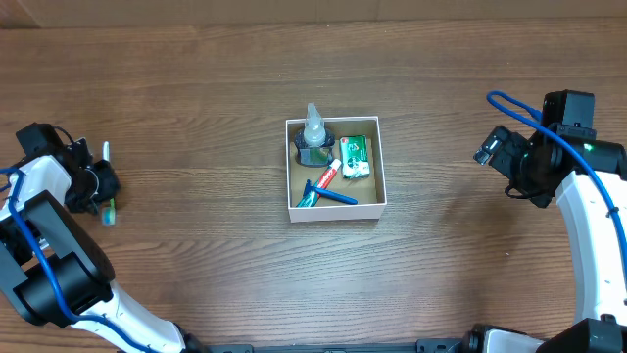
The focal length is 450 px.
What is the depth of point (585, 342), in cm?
40.0
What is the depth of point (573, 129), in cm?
57.9
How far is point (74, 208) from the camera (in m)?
0.829
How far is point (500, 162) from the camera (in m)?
0.702
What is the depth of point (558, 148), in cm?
53.7
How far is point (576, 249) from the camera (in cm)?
48.6
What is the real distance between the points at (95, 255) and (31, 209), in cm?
8.2
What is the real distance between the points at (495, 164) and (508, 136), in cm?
4.8
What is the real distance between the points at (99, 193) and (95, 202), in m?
0.022
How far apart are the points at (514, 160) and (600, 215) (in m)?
0.224
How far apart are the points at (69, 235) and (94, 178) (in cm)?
35.1
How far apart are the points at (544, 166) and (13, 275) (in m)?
0.614
